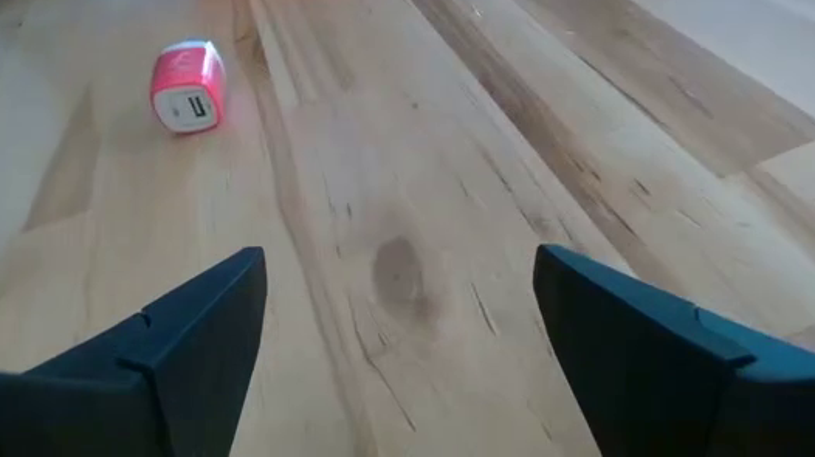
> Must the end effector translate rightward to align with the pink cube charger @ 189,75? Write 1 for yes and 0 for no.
0
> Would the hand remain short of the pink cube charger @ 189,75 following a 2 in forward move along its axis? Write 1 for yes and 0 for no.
1
